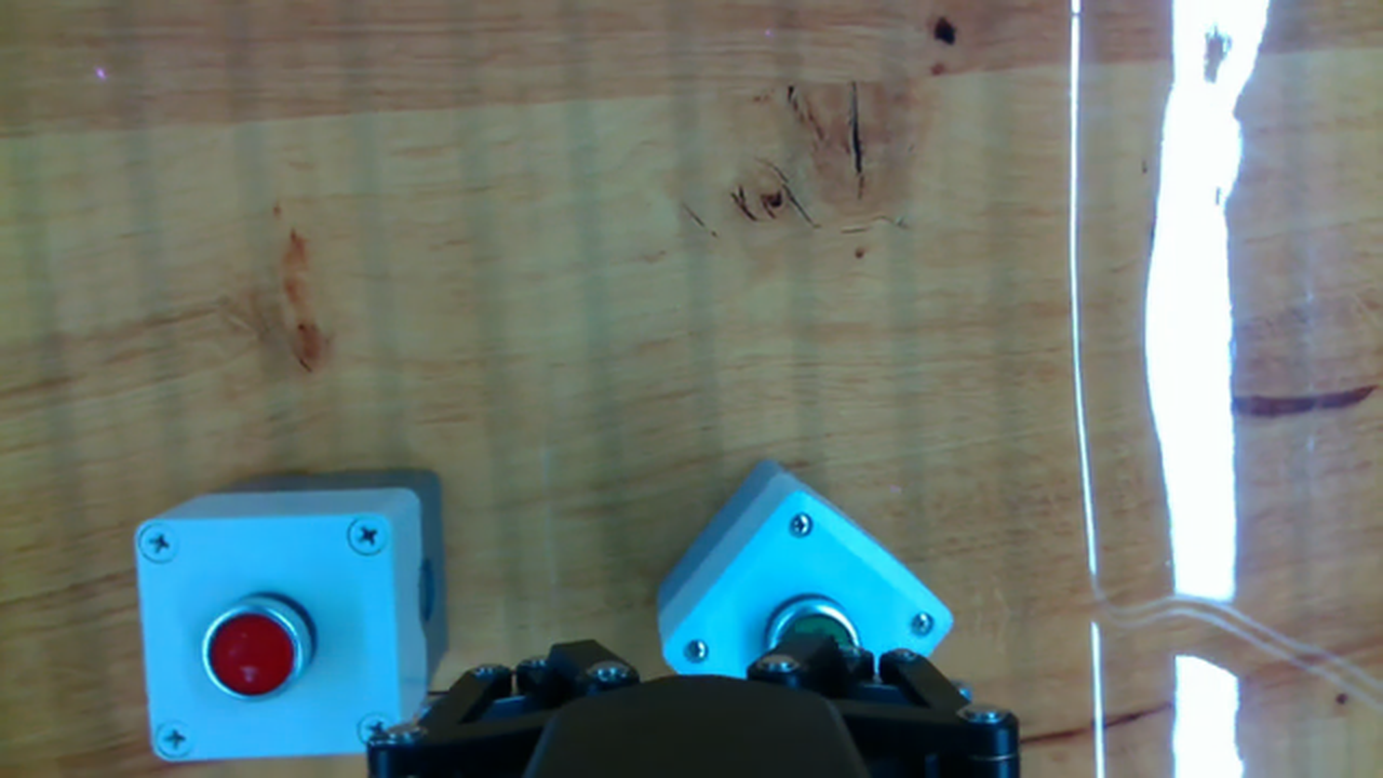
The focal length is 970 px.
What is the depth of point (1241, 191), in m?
0.39
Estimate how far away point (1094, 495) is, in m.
0.40
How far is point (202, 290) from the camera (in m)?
0.36
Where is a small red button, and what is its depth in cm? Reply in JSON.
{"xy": [251, 655], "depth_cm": 28.2}
